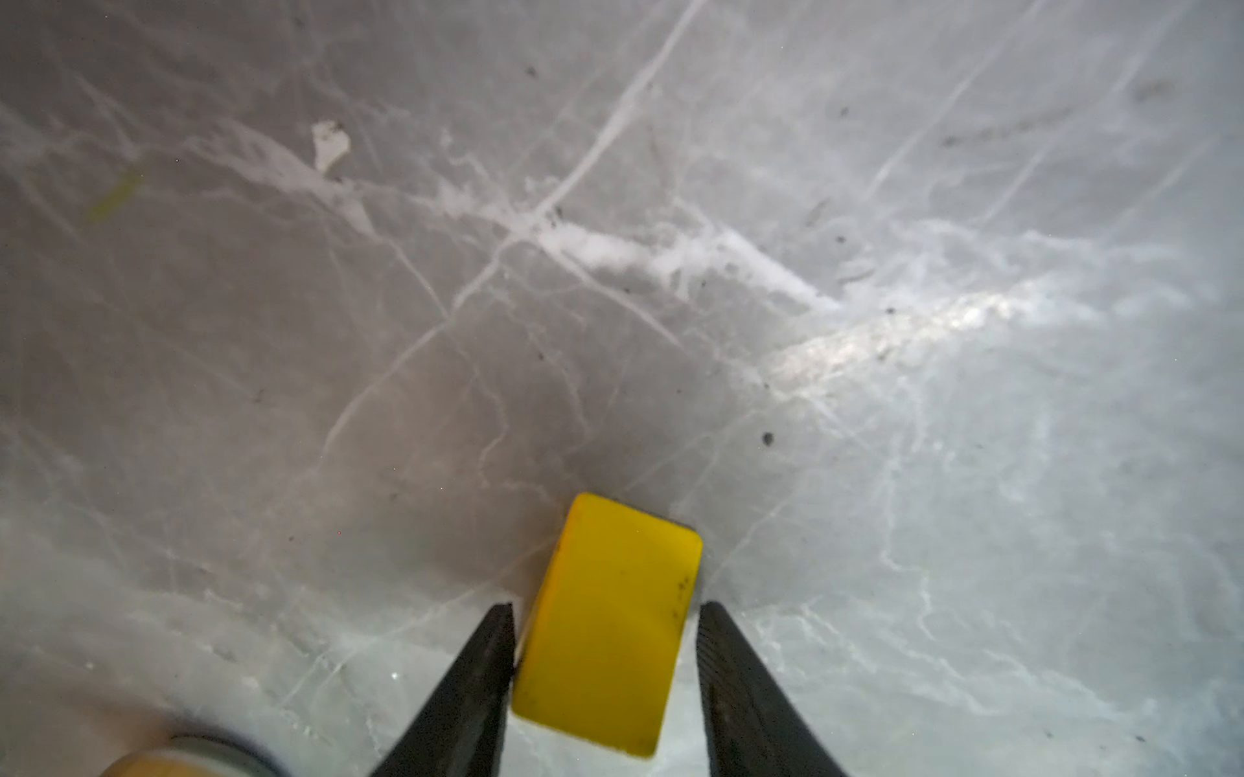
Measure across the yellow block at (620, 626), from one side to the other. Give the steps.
Real size ≈ 2.9 cm
Edge pixels: (534, 606), (680, 640)
Size in pixels = √((680 - 534)² + (640 - 606)²) = 150 px
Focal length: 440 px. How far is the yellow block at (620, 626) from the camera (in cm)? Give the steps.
Distance = focal length × real size / size in pixels = 440 × 2.9 / 150 = 8.5 cm
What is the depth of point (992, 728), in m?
0.108
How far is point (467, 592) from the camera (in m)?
0.108
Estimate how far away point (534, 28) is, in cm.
6.1
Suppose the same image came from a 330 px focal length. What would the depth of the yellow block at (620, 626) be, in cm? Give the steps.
Distance = focal length × real size / size in pixels = 330 × 2.9 / 150 = 6.4 cm
